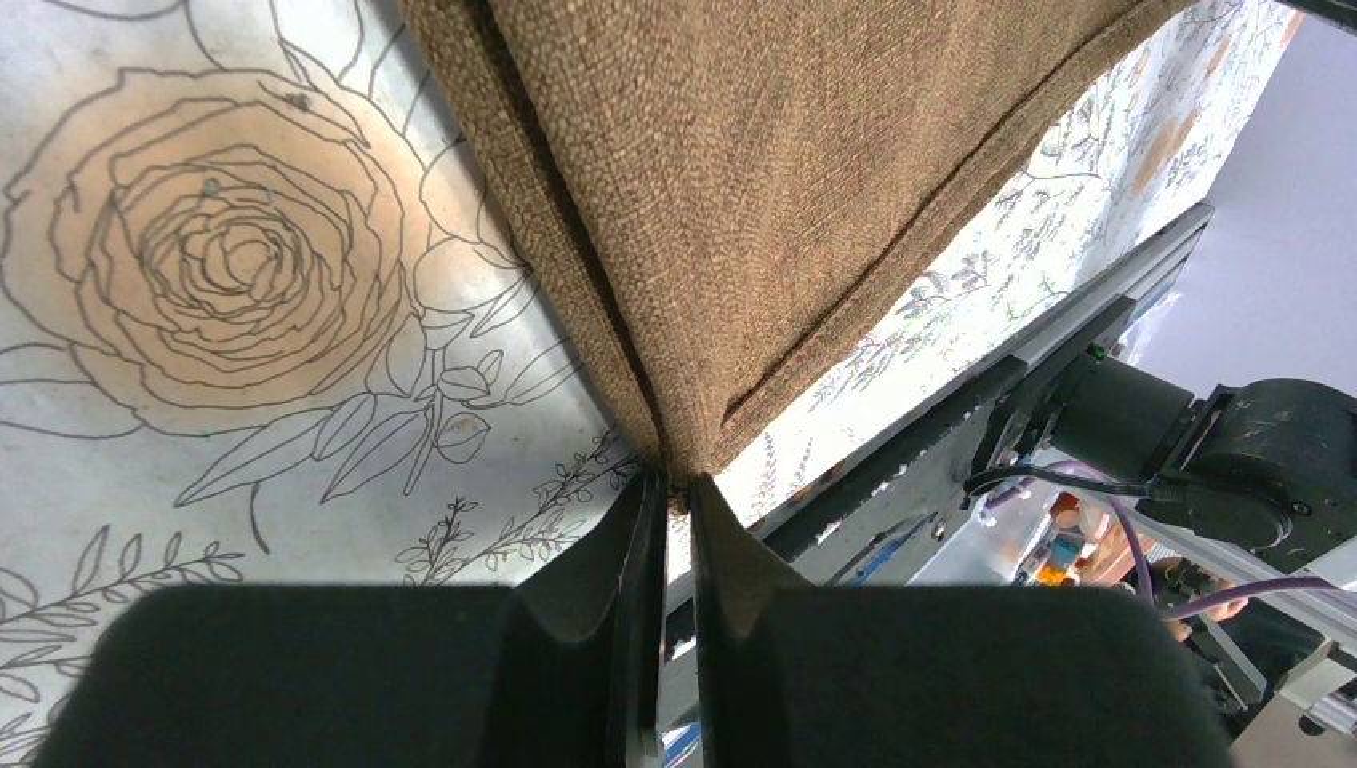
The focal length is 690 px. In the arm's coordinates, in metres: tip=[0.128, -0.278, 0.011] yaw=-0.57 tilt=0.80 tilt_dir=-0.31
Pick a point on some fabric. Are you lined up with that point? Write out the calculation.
Fabric: pixel (746, 152)
Where the gripper would land if it went straight down: (671, 477)
Offset right in the picture ≈ 0.016 m
Offset up in the picture ≈ 0.067 m
Picture right, in the arm's axes = (cos(yaw), sin(yaw)) = (cos(-0.57), sin(-0.57)) = (0.842, -0.540)
Picture up, in the arm's axes = (-sin(yaw), cos(yaw)) = (0.540, 0.842)
Move = offset right × picture right + offset up × picture up = 0.016 × (0.842, -0.540) + 0.067 × (0.540, 0.842) = (0.050, 0.048) m
Target = tip + move = (0.128, -0.278) + (0.050, 0.048) = (0.178, -0.230) m
Distance to move = √(0.050² + 0.048²) = 0.069 m
Lined up (within 0.02 m)? 0.069 ≥ 0.02, so no
